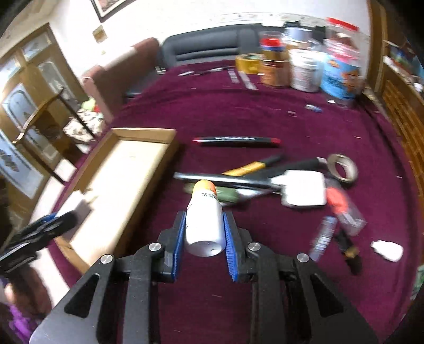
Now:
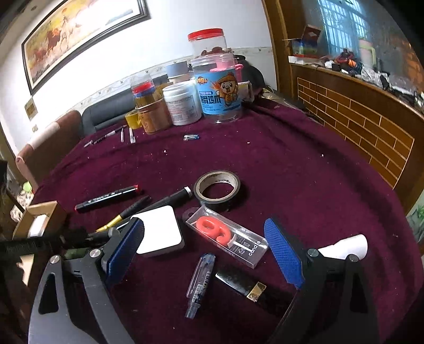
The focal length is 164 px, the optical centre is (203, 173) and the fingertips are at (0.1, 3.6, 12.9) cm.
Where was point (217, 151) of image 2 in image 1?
[336, 133]
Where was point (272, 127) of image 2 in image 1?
[373, 130]
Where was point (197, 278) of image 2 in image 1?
[323, 232]
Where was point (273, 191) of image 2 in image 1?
[369, 187]
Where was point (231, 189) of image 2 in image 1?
[349, 174]
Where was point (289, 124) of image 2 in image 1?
[384, 135]
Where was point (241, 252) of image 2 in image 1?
[350, 223]
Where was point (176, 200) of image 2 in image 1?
[313, 166]
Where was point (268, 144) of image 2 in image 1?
[369, 145]
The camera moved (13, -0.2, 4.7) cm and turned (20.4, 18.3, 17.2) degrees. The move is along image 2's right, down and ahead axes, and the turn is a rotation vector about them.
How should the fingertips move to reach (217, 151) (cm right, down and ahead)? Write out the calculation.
In image 1: (336, 133)
Lens distortion: too large to triangulate
Estimated depth ≈ 28.6 cm
Right of the camera = (x - centre x) * depth / focal length = (217 - 203) * 28.6 / 164 = 2.4 cm
Down from the camera = (y - centre y) * depth / focal length = (151 - 173) * 28.6 / 164 = -3.8 cm
From the fingertips = (right, down, depth) - fingertips = (2.4, -3.8, 28.6) - (0.1, 3.6, 12.9) = (2.3, -7.4, 15.7) cm
Between the fingers? no
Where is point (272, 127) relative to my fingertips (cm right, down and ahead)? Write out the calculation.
In image 1: (373, 130)
Lens distortion: too large to triangulate
Estimated depth ≈ 30.0 cm
Right of the camera ≈ 13.9 cm
Down from the camera ≈ -9.4 cm
From the fingertips = (right, down, depth) - fingertips = (13.9, -9.4, 30.0) - (0.1, 3.6, 12.9) = (13.8, -13.0, 17.1) cm
Between the fingers? no
